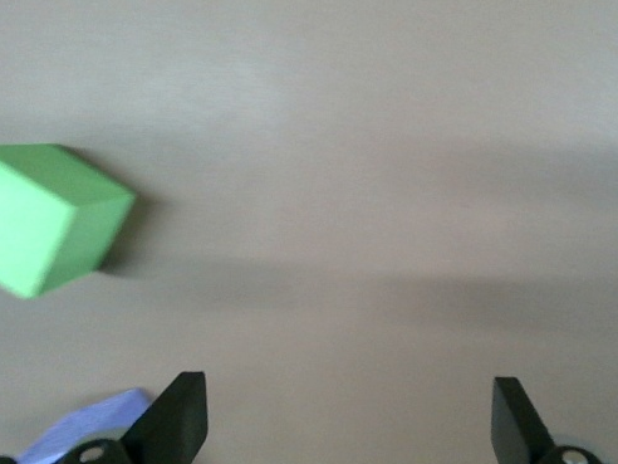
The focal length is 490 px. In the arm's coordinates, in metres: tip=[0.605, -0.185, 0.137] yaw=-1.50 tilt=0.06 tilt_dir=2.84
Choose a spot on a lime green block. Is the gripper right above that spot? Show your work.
Lime green block: at (52, 214)
Going straight down, the gripper lands at: (369, 282)
Error right in the image ≈ -0.159 m
Error up in the image ≈ 0.054 m
Image right, in the arm's axes = (cos(yaw), sin(yaw)) = (cos(-1.50), sin(-1.50)) = (0.071, -0.997)
Image up, in the arm's axes = (-sin(yaw), cos(yaw)) = (0.997, 0.071)
Move = error right × image right + error up × image up = -0.159 × (0.071, -0.997) + 0.054 × (0.997, 0.071) = (0.043, 0.162) m
Target = tip + move = (0.605, -0.185) + (0.043, 0.162) = (0.648, -0.023) m
Length of the move = √(0.043² + 0.162²) = 0.168 m
Lined up (within 0.02 m)? 0.168 ≥ 0.02, so no
